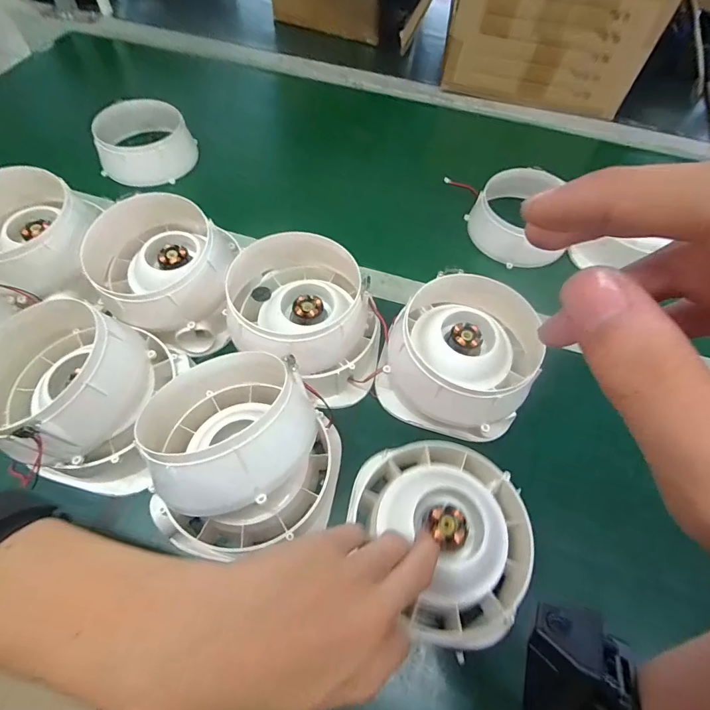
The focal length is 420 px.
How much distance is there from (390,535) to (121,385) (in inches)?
8.83

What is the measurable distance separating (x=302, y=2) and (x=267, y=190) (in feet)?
1.507

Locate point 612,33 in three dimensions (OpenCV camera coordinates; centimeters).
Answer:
(36.0, -45.1, 58.5)

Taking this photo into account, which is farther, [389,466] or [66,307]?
[66,307]

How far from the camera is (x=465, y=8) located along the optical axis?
595 mm

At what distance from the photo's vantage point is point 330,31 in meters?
0.769

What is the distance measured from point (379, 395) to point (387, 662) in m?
0.229

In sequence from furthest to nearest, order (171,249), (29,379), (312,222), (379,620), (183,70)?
(312,222)
(183,70)
(171,249)
(29,379)
(379,620)

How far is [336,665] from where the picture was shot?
0.178 meters

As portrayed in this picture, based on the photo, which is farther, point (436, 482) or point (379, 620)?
point (436, 482)

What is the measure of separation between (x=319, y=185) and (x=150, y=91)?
42.9cm

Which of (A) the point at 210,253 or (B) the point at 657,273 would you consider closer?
(B) the point at 657,273

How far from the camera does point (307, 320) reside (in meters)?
0.376

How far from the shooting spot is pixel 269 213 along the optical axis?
3.901 feet

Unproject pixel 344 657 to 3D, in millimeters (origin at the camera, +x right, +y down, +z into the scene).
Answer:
(-5, 131, 181)

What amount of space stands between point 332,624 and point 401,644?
2.26 inches

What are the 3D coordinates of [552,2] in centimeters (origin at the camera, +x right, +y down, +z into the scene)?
(27.0, -48.2, 57.1)

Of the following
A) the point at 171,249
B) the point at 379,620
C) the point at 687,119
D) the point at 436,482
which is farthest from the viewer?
the point at 687,119

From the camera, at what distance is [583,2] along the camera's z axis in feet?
1.855

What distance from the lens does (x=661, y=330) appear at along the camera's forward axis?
0.298ft

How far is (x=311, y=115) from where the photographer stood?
1.041 meters

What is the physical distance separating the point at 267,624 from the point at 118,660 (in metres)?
0.053

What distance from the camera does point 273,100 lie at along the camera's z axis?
1017mm
